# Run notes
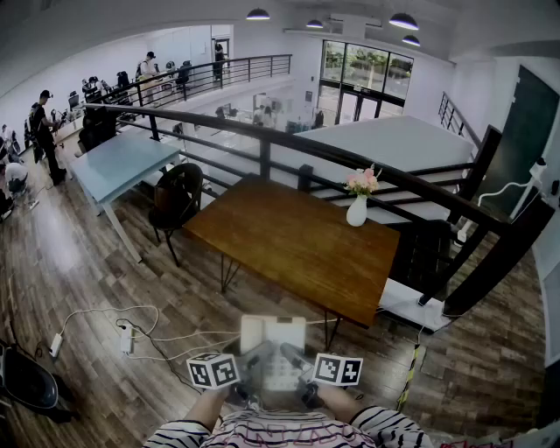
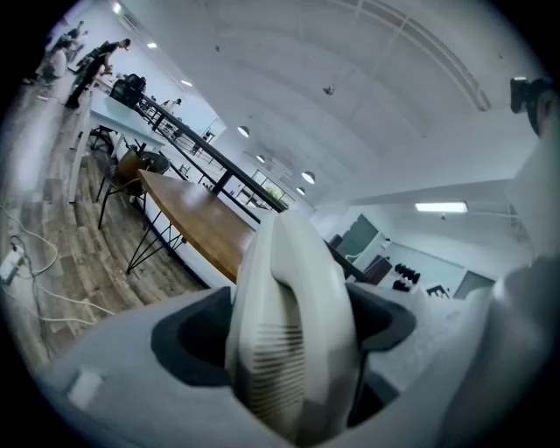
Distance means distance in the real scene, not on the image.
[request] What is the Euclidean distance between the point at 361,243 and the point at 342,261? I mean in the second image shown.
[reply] About 4.31 m apart.
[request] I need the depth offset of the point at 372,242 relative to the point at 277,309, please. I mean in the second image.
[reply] Around 4.76 m deeper.
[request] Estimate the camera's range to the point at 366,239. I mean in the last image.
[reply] About 4.82 m from the camera.
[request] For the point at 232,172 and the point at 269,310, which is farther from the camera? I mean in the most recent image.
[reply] The point at 232,172 is the farther one.
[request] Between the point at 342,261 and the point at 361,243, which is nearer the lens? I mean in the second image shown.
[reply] Looks like the point at 342,261.
